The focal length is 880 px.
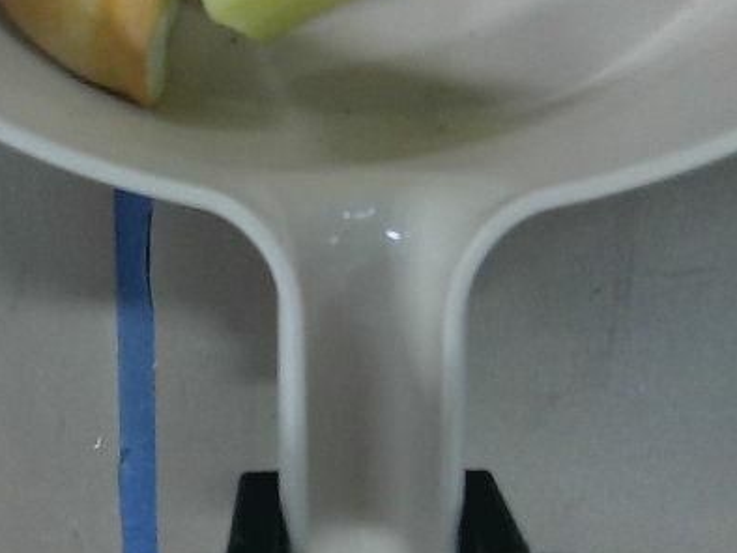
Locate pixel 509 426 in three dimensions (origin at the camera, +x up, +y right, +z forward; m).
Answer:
(-0.042, 0.039, 0.246)

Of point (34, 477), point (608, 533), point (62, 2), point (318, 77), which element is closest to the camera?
point (62, 2)

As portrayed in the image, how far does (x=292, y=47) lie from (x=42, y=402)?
0.115 m

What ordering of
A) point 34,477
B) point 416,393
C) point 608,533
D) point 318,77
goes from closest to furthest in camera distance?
point 416,393
point 318,77
point 34,477
point 608,533

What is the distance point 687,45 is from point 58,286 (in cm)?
15.8

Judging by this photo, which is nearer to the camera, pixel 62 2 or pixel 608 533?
pixel 62 2

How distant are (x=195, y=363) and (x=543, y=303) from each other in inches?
3.73

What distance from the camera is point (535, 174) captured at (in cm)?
15.4

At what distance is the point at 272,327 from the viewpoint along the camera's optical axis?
232 mm

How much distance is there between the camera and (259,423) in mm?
237

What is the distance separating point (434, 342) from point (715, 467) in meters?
0.145

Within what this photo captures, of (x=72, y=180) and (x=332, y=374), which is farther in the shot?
(x=72, y=180)

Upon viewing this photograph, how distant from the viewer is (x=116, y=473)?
23.6cm

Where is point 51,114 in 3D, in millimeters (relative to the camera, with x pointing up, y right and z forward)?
(29, -56, 154)

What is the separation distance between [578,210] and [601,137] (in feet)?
0.228

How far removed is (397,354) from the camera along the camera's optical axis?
0.496 ft

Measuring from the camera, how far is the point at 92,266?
0.223 metres

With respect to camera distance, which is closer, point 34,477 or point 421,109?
point 421,109

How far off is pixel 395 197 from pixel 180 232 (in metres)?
0.086

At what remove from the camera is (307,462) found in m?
0.149

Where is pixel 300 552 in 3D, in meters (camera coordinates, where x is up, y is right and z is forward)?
(-0.047, -0.011, 0.145)

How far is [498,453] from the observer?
9.73 inches

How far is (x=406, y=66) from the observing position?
199 mm
